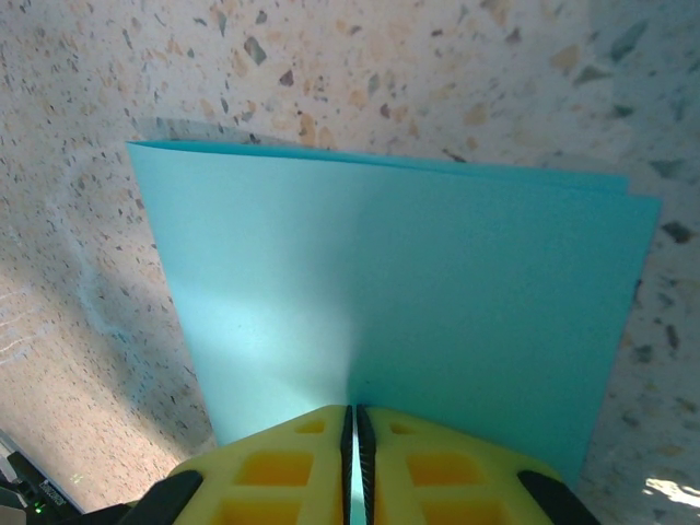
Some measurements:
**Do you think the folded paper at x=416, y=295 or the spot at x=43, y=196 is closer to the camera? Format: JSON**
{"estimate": "folded paper at x=416, y=295"}

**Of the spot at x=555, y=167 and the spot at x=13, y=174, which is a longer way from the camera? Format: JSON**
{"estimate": "spot at x=13, y=174"}

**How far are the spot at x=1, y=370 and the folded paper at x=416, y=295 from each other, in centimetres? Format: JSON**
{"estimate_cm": 37.9}

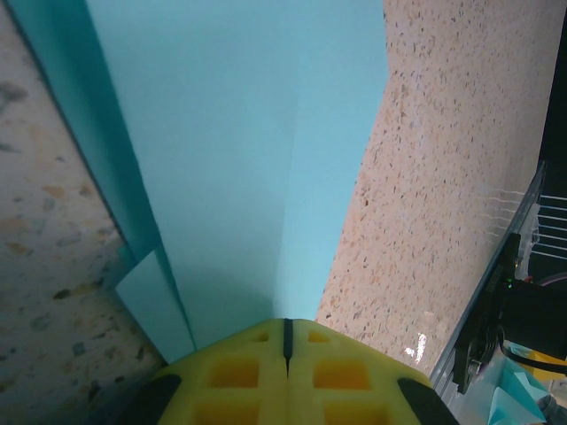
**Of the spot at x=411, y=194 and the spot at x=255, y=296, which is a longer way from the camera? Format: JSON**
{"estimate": "spot at x=411, y=194"}

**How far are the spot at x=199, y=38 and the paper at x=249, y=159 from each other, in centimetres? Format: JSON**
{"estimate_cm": 2.6}

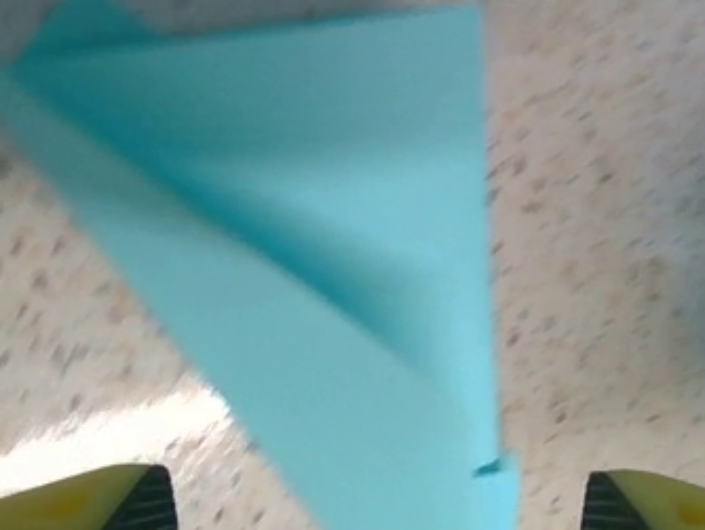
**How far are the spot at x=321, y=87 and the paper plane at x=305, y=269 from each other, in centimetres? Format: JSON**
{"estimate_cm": 3.4}

